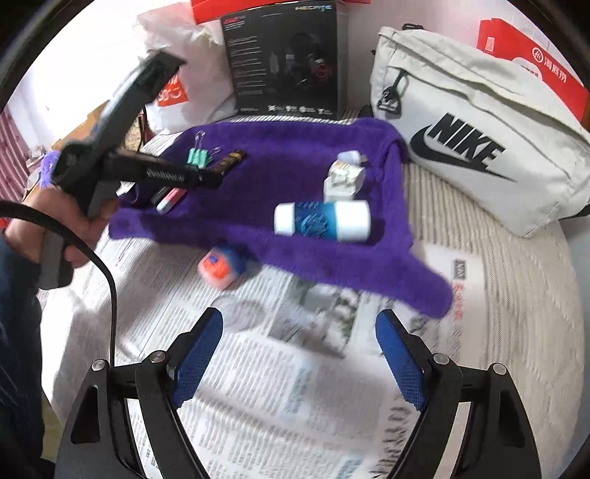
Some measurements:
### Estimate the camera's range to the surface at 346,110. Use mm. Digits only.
386

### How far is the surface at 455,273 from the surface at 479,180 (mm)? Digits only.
130

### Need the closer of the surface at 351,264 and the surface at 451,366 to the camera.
surface at 451,366

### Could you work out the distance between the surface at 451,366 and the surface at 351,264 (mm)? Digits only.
105

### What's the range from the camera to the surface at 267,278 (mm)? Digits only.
192

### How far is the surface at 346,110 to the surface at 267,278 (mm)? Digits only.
383

